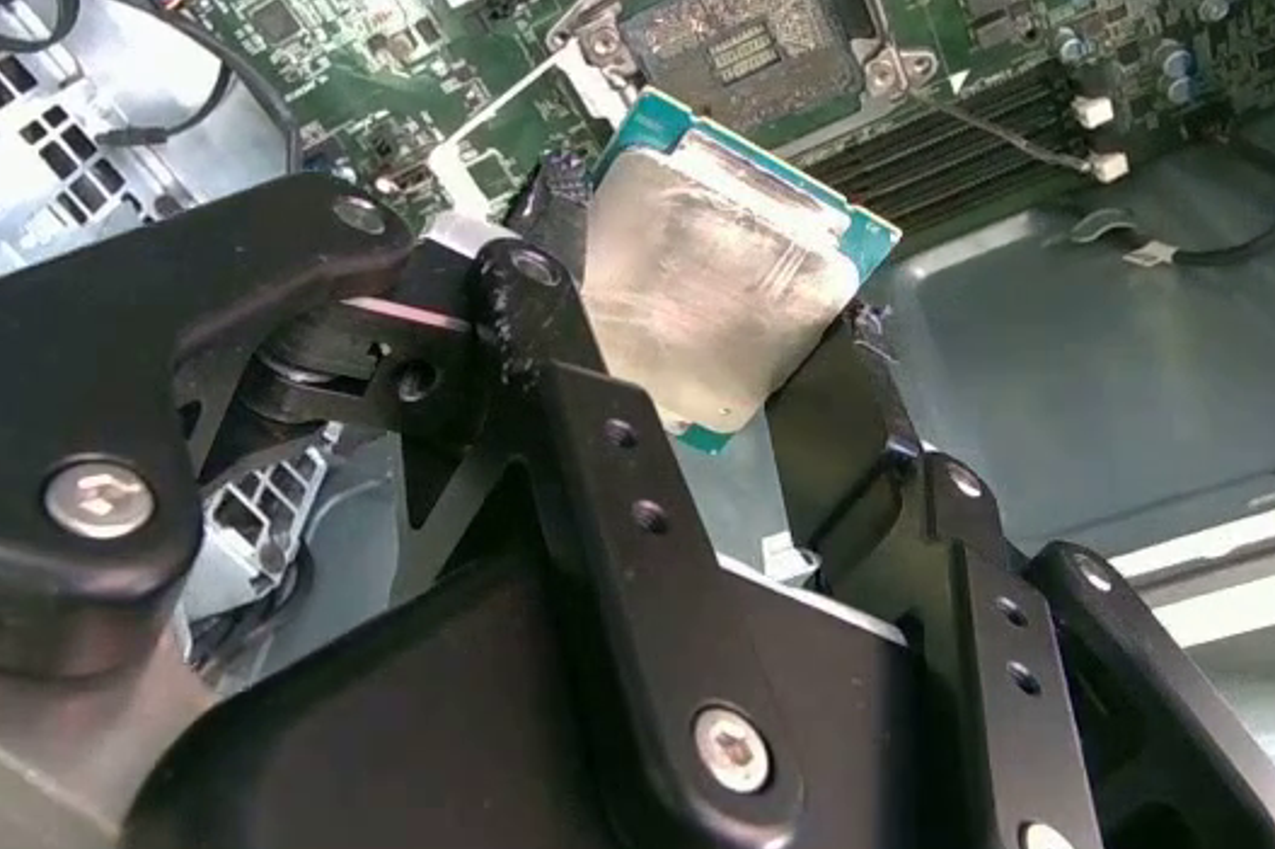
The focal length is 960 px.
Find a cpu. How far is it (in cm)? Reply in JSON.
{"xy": [741, 260], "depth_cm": 14.1}
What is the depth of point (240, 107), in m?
0.319
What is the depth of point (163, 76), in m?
0.312
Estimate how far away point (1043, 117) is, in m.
0.295
